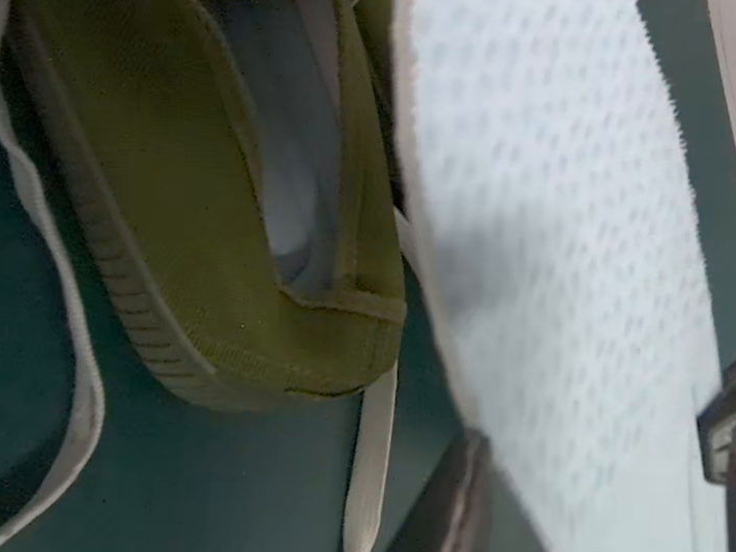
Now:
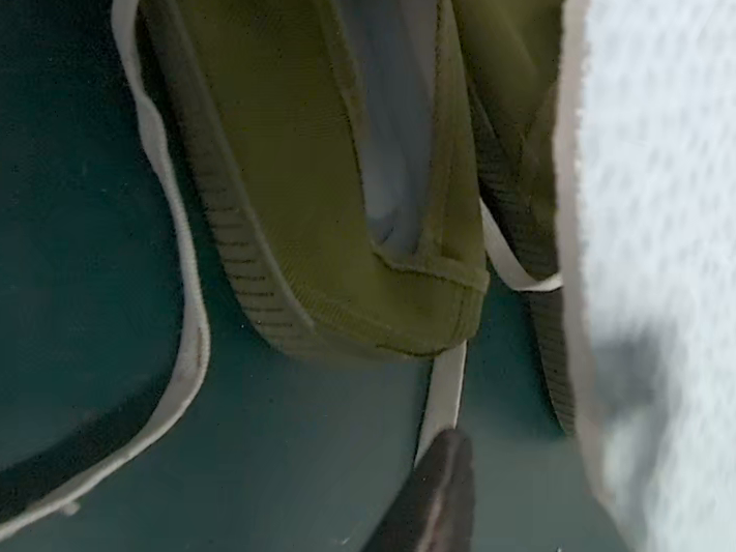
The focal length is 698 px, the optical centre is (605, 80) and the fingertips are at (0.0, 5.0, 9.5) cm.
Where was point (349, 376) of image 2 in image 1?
[271, 424]
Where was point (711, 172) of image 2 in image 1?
[565, 163]
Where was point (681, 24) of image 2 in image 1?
[511, 34]
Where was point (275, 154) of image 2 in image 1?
[163, 198]
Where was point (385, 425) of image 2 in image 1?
[315, 469]
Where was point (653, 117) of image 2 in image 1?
[493, 114]
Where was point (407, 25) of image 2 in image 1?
[315, 52]
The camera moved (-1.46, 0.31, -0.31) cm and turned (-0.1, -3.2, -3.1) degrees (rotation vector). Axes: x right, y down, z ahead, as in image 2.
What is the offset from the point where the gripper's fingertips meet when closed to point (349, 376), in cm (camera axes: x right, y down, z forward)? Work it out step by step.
Match in image 1: (271, 424)
Lens distortion: small
With the camera's turn undone = (271, 424) rotated by (0.1, 3.2, 3.1) degrees = (301, 397)
Disparity in x = 301 − 349 = -48 px
Pixels from centre = 301 − 605 = -304 px
Depth = (focal length × move right − pixels from centre × move ahead) ÷ disparity = (698 × (-1.46) − (-304) × (-0.31)) ÷ (-48) = (-1019.08 − 94.24) ÷ (-48) = -1113.32 ÷ (-48) = 23.2 cm
Right of the camera ≈ -8.5 cm
Down from the camera ≈ 9.2 cm
Offset = (right, down, depth) − fingertips = (-8.5, 9.2, 23.2) − (0.0, 5.0, 9.5) = (-8.5, 4.2, 13.7) cm
If I closed now, would that point be between the fingertips? no
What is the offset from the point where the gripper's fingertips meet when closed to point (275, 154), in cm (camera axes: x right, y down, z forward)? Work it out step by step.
Match in image 1: (163, 198)
Lens distortion: small
With the camera's turn undone = (163, 198) rotated by (0.1, 3.2, 3.1) degrees = (210, 171)
Disparity in x = 210 − 275 = -65 px
Pixels from centre = 210 − 605 = -395 px
Depth = (focal length × move right − pixels from centre × move ahead) ÷ disparity = (698 × (-1.46) − (-395) × (-0.31)) ÷ (-65) = (-1019.08 − 122.45) ÷ (-65) = -1141.53 ÷ (-65) = 17.6 cm
Right of the camera ≈ -8.3 cm
Down from the camera ≈ 1.7 cm
Offset = (right, down, depth) − fingertips = (-8.3, 1.7, 17.6) − (0.0, 5.0, 9.5) = (-8.3, -3.3, 8.1) cm
If I closed now, would that point be between the fingertips? no
